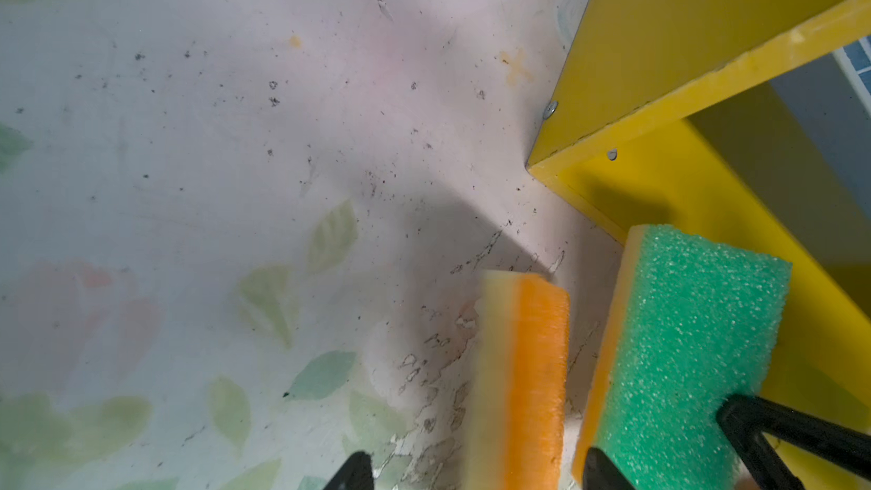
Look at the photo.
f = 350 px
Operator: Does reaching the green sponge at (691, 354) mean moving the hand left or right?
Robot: Right.
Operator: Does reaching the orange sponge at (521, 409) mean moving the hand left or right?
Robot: Right.
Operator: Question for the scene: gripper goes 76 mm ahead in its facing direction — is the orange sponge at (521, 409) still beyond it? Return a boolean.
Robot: False
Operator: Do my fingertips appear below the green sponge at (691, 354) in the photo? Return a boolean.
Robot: True.
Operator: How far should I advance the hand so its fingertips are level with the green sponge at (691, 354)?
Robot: Approx. 4.5 cm.
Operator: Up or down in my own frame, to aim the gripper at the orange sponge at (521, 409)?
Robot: Down.
